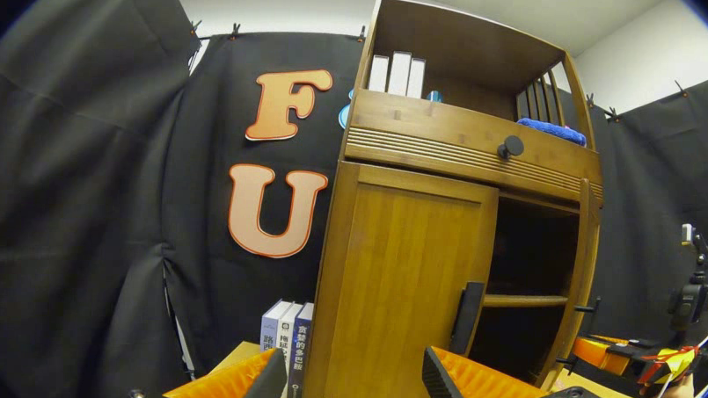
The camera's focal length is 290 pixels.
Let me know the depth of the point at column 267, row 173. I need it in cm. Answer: 85.2 centimetres.
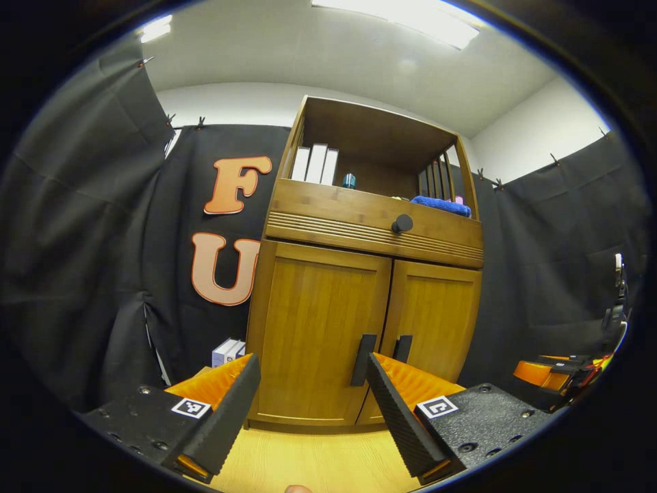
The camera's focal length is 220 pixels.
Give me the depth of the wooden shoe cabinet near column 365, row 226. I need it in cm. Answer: 45.7 centimetres.
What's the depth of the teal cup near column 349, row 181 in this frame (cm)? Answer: 74.0 centimetres.
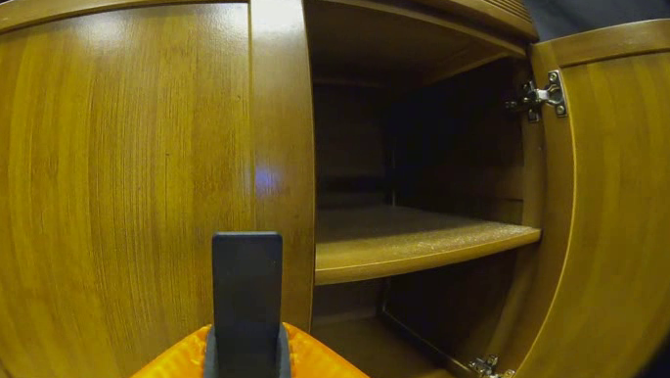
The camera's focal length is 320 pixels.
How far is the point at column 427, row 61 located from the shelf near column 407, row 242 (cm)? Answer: 25.0 centimetres.
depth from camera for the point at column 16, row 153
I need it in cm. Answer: 10.6 centimetres.
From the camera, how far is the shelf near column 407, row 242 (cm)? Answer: 28.4 centimetres.
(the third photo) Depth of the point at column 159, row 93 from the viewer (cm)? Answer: 13.9 centimetres.
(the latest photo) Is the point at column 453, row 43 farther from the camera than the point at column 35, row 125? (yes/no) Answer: Yes.
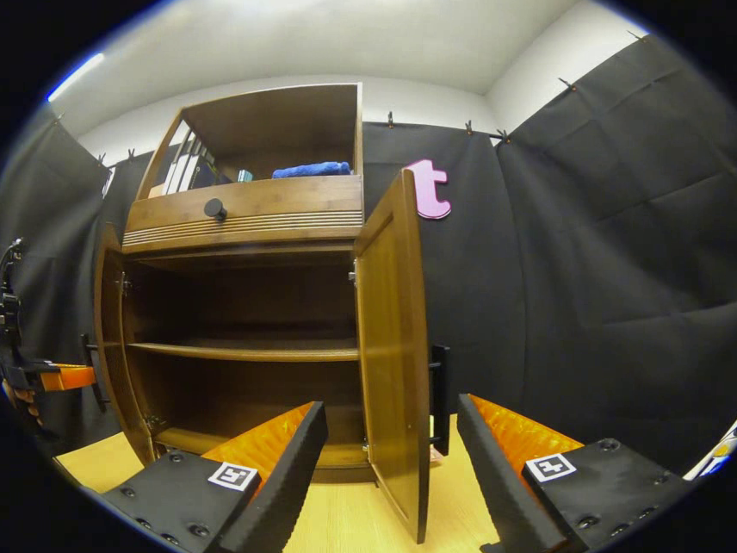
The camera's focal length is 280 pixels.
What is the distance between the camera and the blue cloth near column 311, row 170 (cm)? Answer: 59.8 centimetres.
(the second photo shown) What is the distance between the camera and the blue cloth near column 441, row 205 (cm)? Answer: 52.5 centimetres.
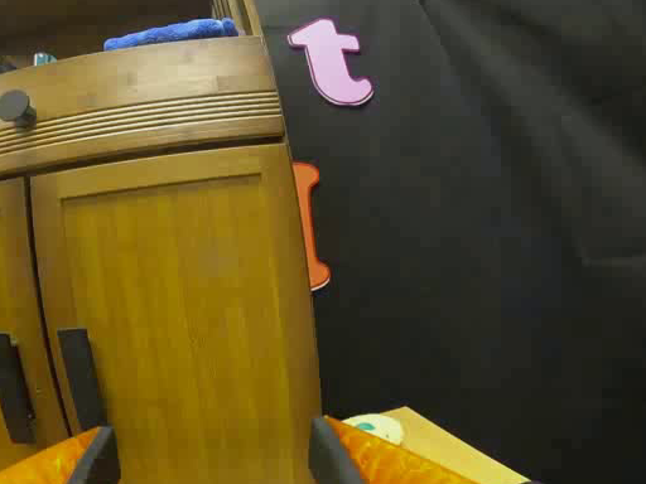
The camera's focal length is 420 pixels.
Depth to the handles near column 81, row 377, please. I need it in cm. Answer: 32.5 centimetres.
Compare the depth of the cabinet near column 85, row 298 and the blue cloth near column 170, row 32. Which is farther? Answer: The blue cloth.
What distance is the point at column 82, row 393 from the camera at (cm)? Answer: 32.3 centimetres.
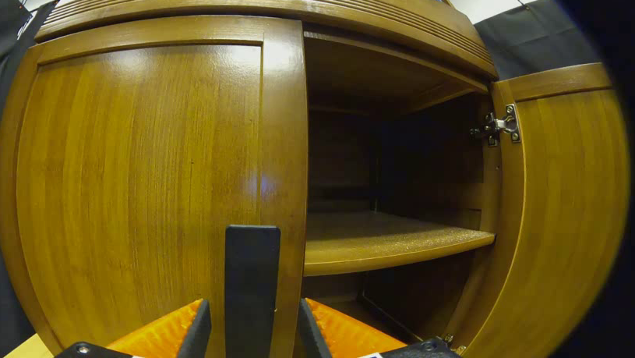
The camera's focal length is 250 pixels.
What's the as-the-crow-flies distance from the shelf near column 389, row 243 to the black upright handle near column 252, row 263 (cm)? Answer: 17.7 centimetres.
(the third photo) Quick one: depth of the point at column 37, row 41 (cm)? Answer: 10.2 centimetres.
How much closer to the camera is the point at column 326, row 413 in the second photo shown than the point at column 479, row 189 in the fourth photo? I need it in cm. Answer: 75.4 centimetres.
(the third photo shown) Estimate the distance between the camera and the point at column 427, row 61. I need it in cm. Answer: 35.7 centimetres.
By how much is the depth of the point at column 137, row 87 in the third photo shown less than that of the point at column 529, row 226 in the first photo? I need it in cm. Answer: 57.4 centimetres.
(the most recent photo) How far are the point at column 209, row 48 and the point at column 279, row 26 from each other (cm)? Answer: 5.9 centimetres.
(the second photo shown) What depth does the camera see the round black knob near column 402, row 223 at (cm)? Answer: 43.0 centimetres.
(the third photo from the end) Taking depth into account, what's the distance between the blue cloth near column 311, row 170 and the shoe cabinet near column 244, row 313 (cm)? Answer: 57.1 centimetres.
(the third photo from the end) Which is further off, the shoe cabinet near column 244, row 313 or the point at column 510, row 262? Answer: The point at column 510, row 262.
